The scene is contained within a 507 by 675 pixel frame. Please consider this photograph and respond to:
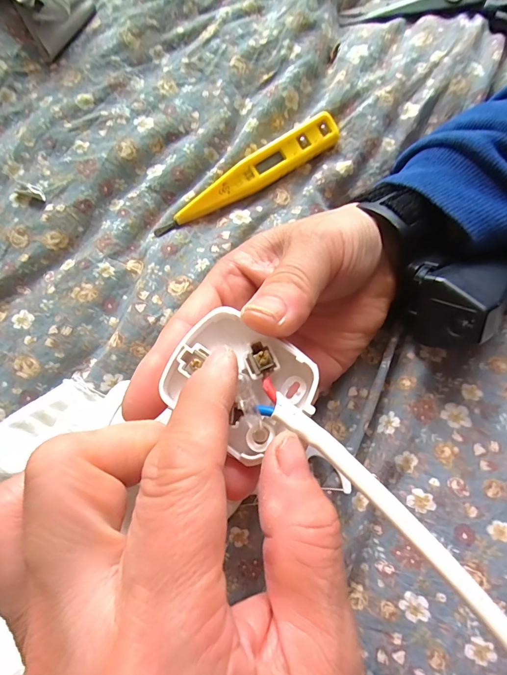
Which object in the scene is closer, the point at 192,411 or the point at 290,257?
the point at 192,411

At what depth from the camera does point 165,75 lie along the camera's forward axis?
231 millimetres

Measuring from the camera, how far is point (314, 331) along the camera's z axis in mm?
176

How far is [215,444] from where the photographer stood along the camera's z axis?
0.299 feet

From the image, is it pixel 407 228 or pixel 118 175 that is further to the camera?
pixel 118 175

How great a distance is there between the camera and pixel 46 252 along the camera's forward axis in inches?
8.13

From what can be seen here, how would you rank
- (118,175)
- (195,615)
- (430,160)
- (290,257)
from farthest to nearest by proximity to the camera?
(118,175) > (430,160) > (290,257) > (195,615)

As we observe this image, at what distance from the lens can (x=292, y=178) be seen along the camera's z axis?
0.723 ft

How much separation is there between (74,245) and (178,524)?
18.8 centimetres

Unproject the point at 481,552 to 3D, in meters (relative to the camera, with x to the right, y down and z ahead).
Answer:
(0.103, 0.098, 0.161)

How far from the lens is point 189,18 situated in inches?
9.38

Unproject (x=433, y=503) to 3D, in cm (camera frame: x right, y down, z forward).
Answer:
(8.6, 7.9, 16.9)

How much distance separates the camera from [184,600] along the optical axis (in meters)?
0.072

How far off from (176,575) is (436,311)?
0.476ft

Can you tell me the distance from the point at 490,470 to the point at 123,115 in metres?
0.284

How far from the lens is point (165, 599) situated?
0.234 ft

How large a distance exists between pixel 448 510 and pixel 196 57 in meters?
0.300

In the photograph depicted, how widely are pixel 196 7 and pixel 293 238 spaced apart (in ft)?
0.680

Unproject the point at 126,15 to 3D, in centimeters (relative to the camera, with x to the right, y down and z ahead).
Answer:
(-8.2, -20.9, 23.1)

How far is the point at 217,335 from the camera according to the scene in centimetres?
13.6

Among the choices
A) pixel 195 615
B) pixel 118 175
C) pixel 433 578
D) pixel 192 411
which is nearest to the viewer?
pixel 195 615

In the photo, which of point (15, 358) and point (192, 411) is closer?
point (192, 411)

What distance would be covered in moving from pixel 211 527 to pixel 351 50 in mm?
279
